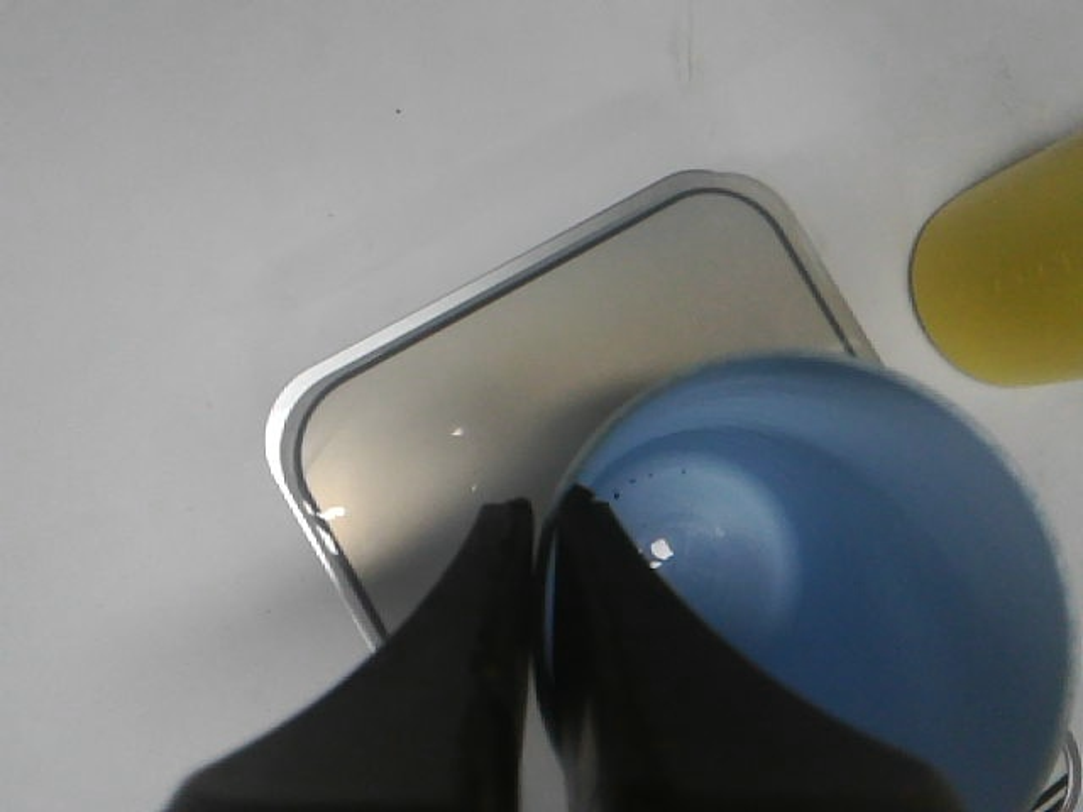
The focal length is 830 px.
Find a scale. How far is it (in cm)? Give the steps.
Location: (506, 389)
Endpoints: (303, 530), (810, 240)
Size in pixels = sqrt((810 - 303)^2 + (530 - 240)^2) = 584 px
True size: about 14.0 cm
Depth = focal length * true size / size in pixels = 830 * 14.0 / 584 = 19.9 cm
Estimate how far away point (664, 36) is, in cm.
25.0
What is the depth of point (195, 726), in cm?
21.1
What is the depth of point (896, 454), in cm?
16.4
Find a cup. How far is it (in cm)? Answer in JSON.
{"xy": [830, 559], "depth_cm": 18.1}
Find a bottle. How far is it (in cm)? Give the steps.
Location: (1002, 271)
Endpoints: (995, 171), (995, 384)
Size in pixels = 384 - 171 = 213 px
True size: about 6.0 cm
Depth = focal length * true size / size in pixels = 830 * 6.0 / 213 = 23.4 cm
